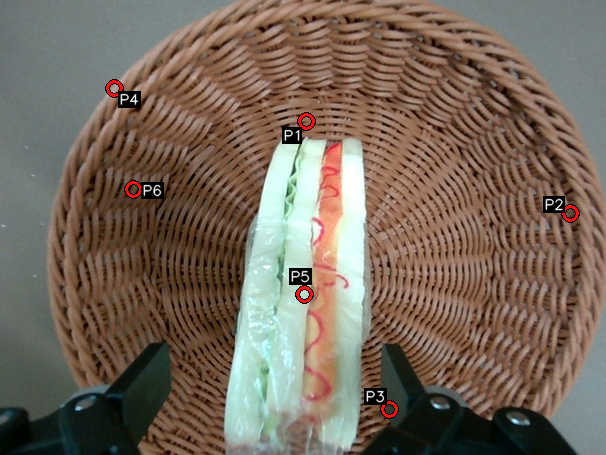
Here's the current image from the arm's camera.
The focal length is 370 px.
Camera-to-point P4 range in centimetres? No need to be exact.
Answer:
about 17 centimeters
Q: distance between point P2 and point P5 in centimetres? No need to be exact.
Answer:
about 15 centimeters
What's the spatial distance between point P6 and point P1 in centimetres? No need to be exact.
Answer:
about 11 centimeters
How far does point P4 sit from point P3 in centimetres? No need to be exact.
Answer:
about 18 centimeters
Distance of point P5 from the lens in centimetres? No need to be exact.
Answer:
about 15 centimeters
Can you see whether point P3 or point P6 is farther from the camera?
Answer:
point P6
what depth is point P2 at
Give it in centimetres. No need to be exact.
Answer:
about 19 centimeters
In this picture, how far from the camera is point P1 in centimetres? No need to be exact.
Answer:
about 22 centimeters
